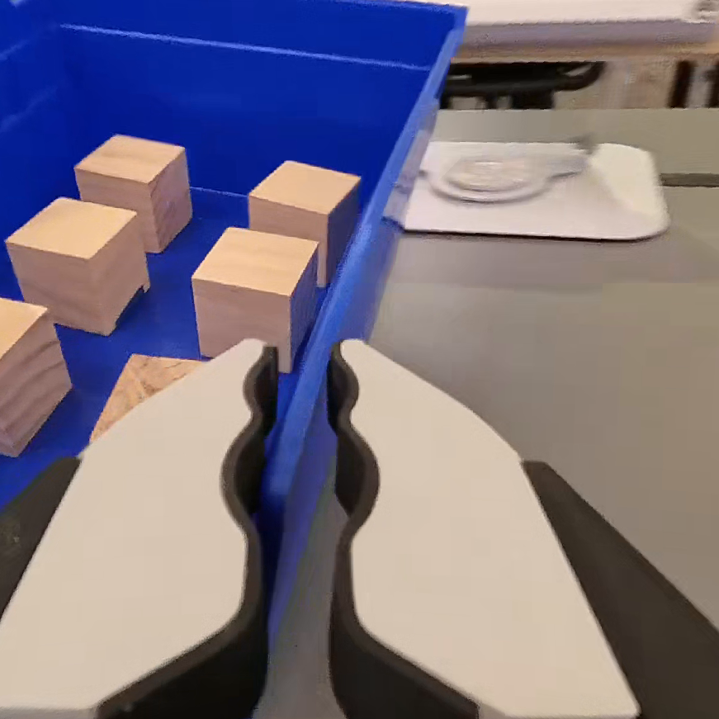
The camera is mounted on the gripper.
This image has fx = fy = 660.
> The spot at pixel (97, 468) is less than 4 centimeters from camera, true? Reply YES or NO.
NO
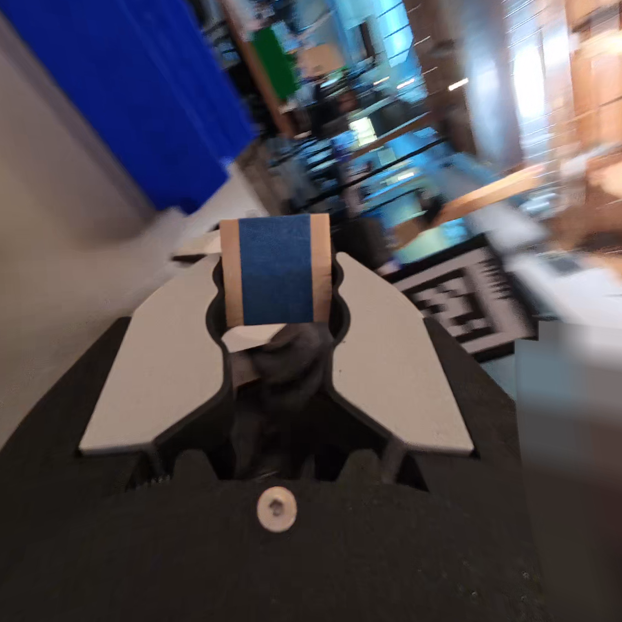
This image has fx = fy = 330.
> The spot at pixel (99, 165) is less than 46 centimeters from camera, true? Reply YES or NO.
YES
